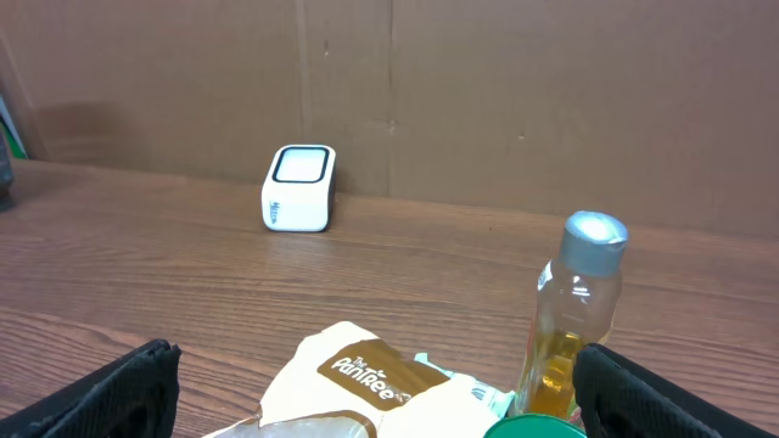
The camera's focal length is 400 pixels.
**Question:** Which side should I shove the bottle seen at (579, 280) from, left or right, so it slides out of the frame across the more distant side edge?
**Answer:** right

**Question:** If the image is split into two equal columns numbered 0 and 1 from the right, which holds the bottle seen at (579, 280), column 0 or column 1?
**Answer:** column 0

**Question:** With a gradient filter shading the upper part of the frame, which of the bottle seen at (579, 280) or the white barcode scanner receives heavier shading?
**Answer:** the white barcode scanner

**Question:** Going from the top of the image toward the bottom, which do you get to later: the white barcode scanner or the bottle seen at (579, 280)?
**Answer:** the bottle

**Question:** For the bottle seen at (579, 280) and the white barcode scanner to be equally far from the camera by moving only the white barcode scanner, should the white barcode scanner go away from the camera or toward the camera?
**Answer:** toward the camera

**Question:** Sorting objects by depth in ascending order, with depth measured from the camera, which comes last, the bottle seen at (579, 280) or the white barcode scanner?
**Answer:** the white barcode scanner

